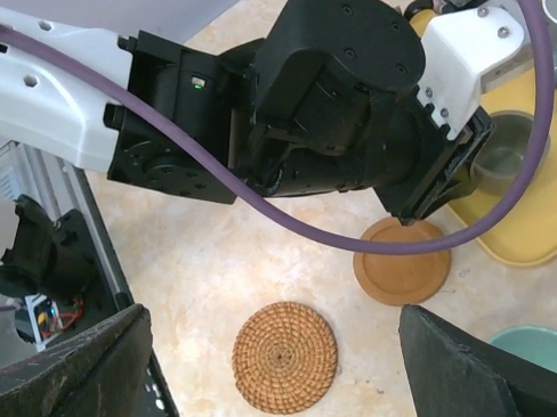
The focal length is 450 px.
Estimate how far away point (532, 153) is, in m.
0.199
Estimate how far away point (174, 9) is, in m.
0.672
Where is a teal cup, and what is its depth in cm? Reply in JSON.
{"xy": [551, 353], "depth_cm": 32.1}
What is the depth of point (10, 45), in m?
0.207
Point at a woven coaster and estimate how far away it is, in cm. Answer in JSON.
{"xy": [284, 357], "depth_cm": 43.2}
